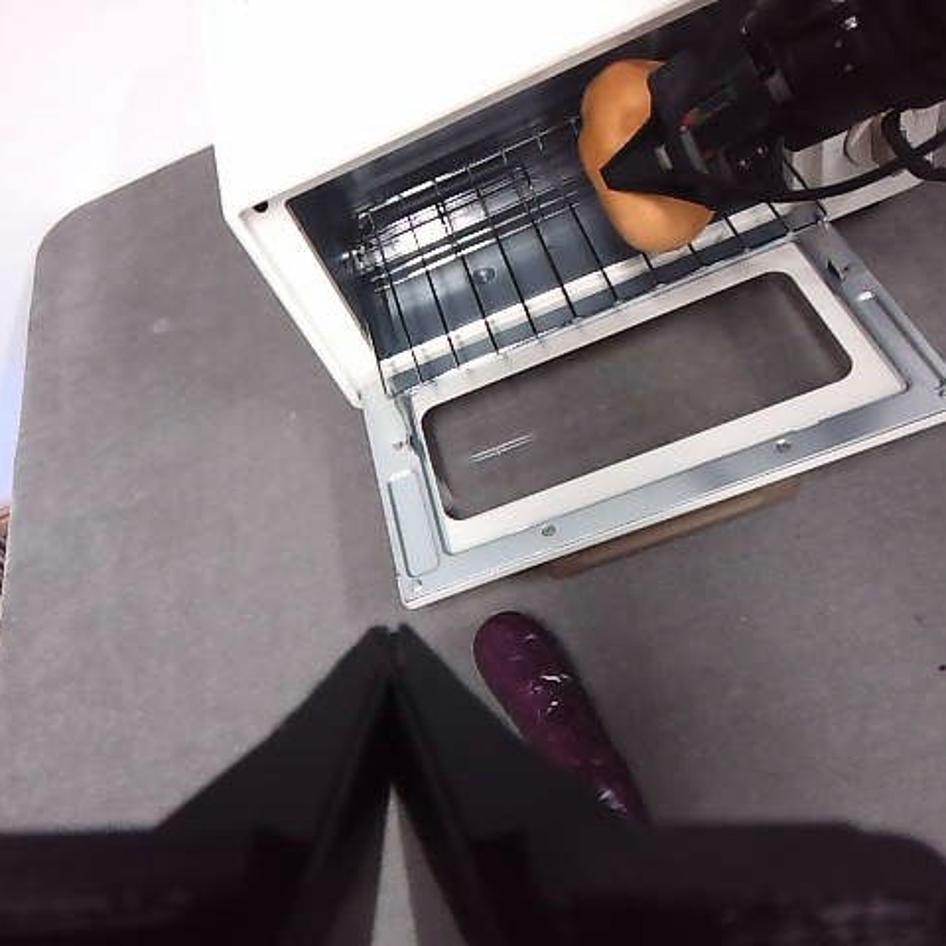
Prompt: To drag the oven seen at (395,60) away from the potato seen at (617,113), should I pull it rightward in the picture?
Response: No.

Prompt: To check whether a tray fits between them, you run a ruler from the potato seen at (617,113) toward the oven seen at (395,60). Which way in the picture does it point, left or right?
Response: Left.

